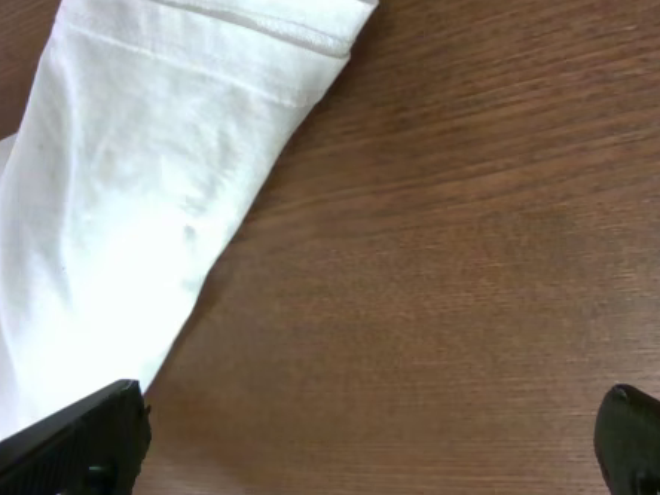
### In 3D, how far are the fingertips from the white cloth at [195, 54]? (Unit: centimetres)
14.3cm

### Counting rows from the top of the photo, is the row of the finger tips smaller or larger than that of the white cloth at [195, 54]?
larger

